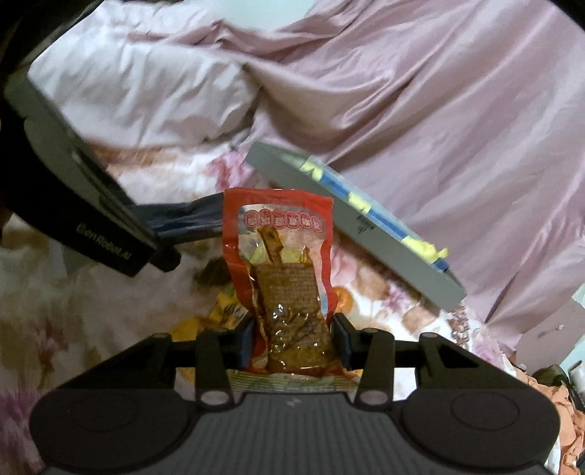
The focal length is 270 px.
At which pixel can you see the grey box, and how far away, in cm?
[366,234], 31.3 cm

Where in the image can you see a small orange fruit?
(344,298)

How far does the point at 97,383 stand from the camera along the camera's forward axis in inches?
1.99

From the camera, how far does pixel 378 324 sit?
13.15 inches

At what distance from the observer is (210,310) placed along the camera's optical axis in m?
0.218

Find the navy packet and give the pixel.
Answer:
(190, 219)

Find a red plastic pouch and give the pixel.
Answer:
(285,267)

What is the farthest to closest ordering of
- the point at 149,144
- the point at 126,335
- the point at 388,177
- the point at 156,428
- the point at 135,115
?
the point at 388,177, the point at 149,144, the point at 135,115, the point at 126,335, the point at 156,428

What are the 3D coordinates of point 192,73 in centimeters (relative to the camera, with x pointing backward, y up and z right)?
(-31.4, 26.8, -15.3)

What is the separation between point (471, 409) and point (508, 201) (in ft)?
2.190

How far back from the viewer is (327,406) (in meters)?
0.052

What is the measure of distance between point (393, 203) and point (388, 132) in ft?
0.565

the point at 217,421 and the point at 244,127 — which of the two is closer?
the point at 217,421

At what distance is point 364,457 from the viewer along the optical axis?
3.7 centimetres

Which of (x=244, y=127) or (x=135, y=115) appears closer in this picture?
(x=135, y=115)

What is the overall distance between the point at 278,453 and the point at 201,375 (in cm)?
3.4

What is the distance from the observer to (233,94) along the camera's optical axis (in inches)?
16.03

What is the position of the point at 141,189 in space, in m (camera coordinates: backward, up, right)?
(-0.292, 0.080, -0.192)

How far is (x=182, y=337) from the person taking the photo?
179mm

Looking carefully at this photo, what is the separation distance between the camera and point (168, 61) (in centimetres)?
27.3

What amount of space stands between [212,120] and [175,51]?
148 millimetres
